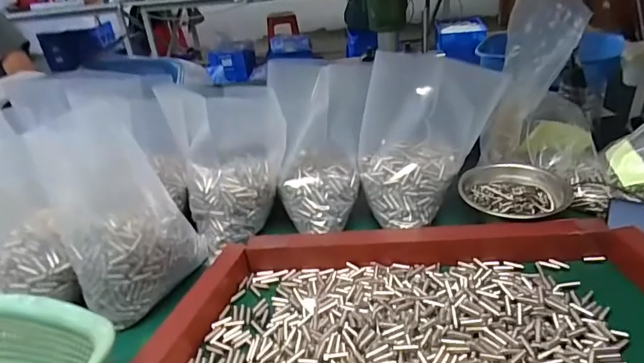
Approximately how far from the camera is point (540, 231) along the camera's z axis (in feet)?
1.659

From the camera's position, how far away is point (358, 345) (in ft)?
1.255

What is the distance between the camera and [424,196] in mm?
537

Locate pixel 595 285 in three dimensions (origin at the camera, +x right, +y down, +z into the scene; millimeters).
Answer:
(282, 107, 449)

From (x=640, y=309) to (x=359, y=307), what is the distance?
0.267 metres

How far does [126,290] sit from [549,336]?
16.12 inches

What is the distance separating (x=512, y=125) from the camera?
575 millimetres

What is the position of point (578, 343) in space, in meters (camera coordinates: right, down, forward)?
(0.227, 0.144, 0.386)

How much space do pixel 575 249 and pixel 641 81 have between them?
37.8 cm

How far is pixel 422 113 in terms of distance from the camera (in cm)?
53.3

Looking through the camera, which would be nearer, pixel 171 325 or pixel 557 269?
pixel 171 325

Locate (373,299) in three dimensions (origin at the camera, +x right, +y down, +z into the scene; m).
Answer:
(0.052, 0.118, 0.438)

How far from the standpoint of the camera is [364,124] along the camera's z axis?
1.771ft

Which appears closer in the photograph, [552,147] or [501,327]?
[501,327]

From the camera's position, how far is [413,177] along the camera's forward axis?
21.03 inches

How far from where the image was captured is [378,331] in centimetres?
39.3

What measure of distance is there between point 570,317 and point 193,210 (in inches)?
17.59

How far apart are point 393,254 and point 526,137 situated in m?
0.255

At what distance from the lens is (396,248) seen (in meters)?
0.522

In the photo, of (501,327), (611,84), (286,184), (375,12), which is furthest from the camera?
(611,84)

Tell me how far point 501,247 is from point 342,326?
0.218 meters

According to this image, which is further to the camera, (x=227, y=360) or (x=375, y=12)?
(x=375, y=12)

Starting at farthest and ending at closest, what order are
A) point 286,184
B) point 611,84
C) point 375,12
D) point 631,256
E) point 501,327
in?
point 611,84, point 375,12, point 286,184, point 631,256, point 501,327
